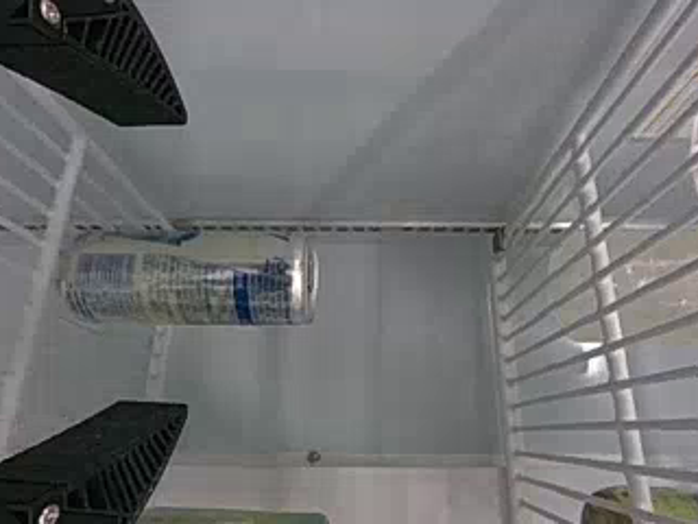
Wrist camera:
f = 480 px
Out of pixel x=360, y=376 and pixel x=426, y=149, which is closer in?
Pixel x=426, y=149
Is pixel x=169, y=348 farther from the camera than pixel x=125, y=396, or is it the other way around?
Pixel x=169, y=348
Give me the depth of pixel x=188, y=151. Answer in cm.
30.1 cm
